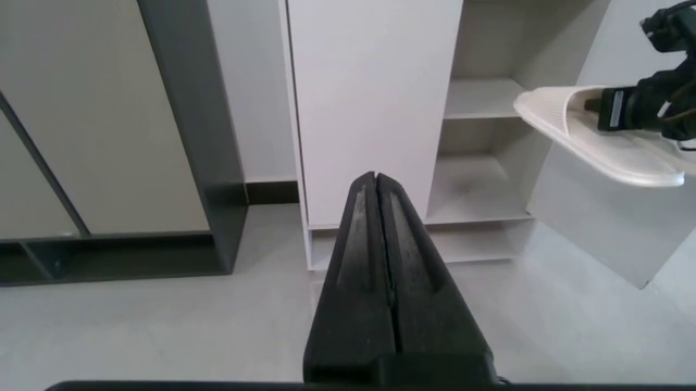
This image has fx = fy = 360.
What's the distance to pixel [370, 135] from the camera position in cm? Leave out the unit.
56.1
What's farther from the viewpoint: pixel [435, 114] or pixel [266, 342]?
pixel [266, 342]
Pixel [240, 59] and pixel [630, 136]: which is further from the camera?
pixel [240, 59]
